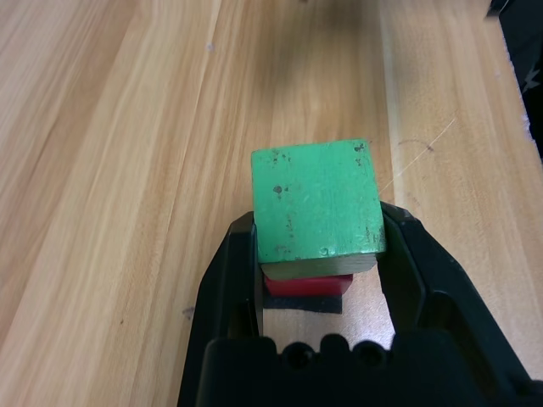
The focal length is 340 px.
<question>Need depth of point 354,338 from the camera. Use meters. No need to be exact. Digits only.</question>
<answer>0.18</answer>
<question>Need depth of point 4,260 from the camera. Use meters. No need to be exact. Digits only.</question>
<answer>0.21</answer>
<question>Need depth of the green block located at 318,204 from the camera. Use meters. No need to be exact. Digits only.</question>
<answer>0.11</answer>
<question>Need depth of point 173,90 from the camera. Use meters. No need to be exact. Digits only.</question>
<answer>0.26</answer>
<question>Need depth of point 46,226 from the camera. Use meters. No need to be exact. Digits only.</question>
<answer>0.21</answer>
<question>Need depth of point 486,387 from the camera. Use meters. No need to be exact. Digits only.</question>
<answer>0.06</answer>
